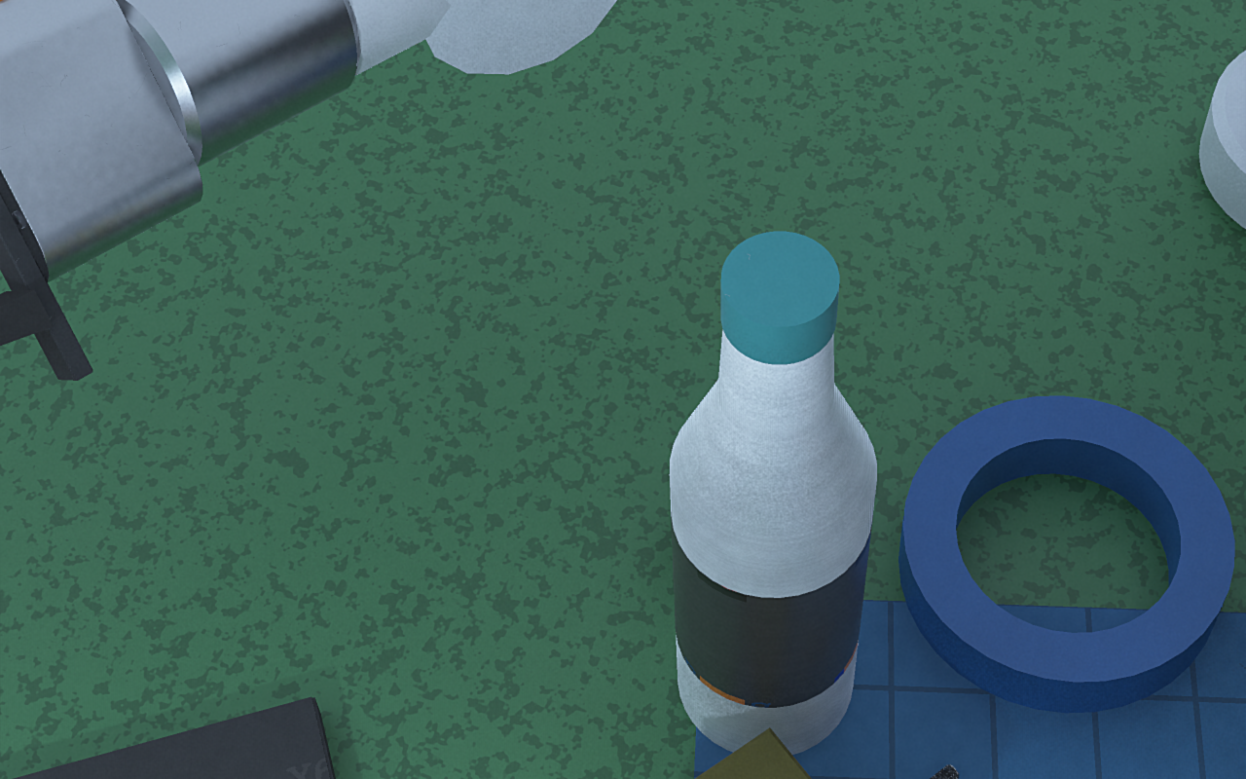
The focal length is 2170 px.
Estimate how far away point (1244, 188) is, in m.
0.82
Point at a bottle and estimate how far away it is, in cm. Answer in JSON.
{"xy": [771, 509], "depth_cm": 60.0}
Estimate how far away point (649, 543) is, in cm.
77.4
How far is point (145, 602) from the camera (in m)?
0.77
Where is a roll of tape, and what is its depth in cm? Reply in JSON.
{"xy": [1106, 461], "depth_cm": 76.6}
